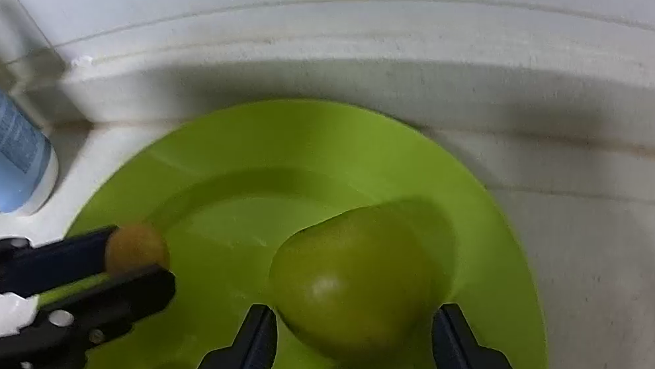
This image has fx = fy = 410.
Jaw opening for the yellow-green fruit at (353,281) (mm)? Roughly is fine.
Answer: Approx. 47mm
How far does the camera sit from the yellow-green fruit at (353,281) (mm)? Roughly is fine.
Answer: Approx. 114mm
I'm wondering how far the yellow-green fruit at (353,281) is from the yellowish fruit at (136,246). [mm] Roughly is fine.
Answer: Approx. 81mm
